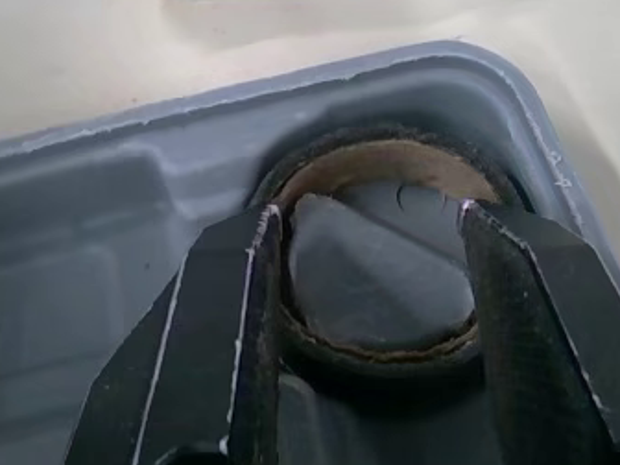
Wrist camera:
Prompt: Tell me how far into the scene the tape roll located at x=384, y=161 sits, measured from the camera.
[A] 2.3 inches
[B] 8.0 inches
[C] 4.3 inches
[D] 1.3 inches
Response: [C] 4.3 inches

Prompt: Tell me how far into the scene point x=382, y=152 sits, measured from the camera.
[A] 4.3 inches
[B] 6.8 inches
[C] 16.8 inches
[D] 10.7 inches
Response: [A] 4.3 inches

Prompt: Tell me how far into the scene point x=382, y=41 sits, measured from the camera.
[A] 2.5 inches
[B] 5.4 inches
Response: [B] 5.4 inches

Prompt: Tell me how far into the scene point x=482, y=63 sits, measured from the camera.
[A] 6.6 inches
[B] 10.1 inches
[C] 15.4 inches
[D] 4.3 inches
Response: [D] 4.3 inches

